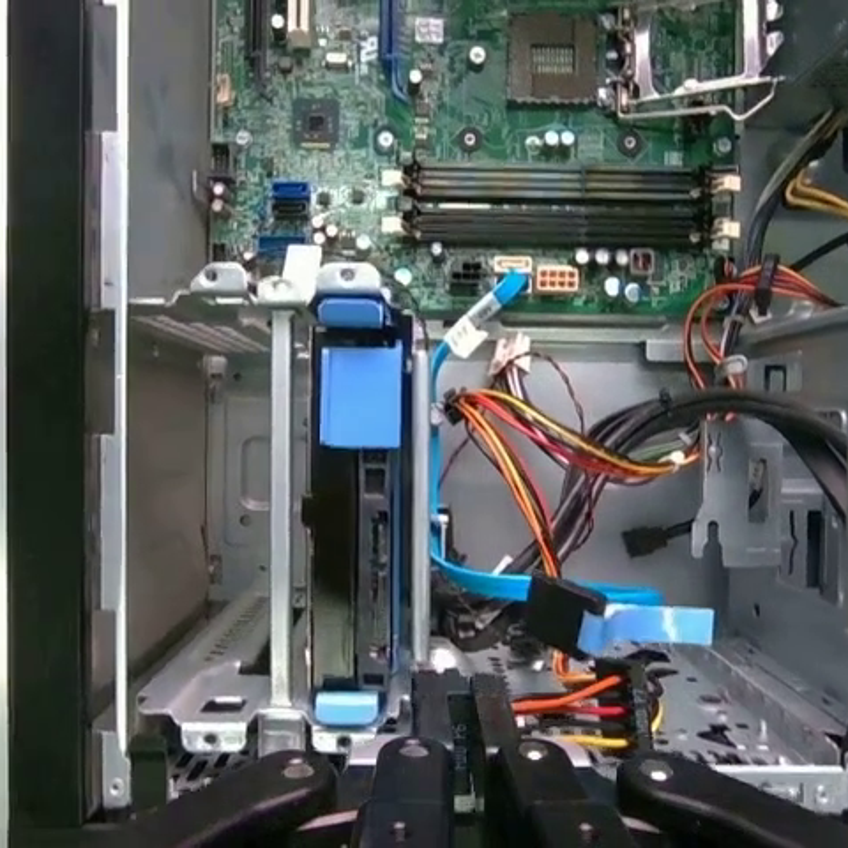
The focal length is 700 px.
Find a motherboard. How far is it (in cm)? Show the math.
Location: (440, 142)
Edge pixels: (212, 159), (734, 159)
Span in pixels = 734 − 212 = 522 px
Real span ≈ 24.4 cm
Distance from the camera = focal length × real span / span in pixels = 700 × 24.4 / 522 = 32.7 cm
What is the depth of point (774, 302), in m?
0.30
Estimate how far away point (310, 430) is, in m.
0.19
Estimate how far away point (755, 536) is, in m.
0.29
